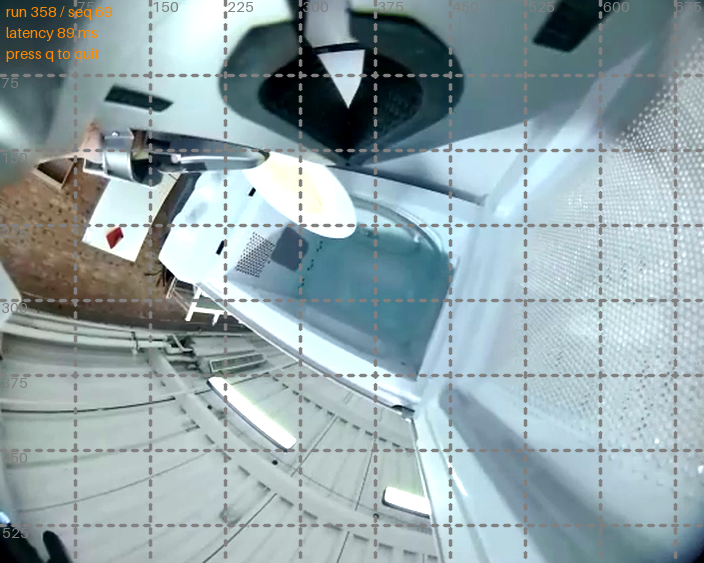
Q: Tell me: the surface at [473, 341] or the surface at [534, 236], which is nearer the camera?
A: the surface at [534, 236]
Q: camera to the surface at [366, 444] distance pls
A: roughly 2600 millimeters
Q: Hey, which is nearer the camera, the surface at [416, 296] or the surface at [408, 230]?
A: the surface at [408, 230]
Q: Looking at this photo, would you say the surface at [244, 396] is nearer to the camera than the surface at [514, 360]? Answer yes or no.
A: no
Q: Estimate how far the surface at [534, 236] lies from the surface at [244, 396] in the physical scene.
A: roughly 3363 millimeters
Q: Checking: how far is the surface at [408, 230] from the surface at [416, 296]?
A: roughly 211 millimeters
